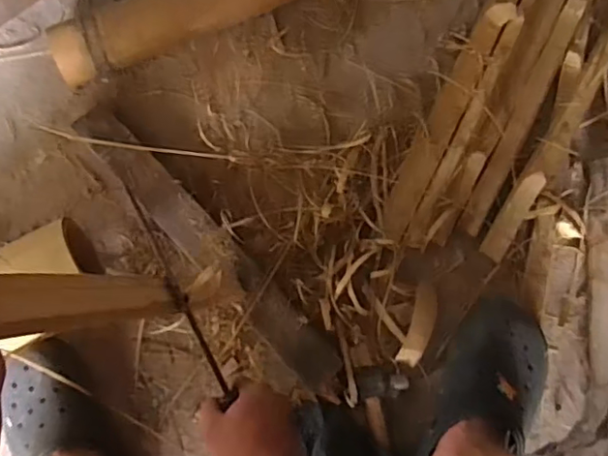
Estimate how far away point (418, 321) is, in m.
0.752
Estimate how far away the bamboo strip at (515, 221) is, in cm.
81.3
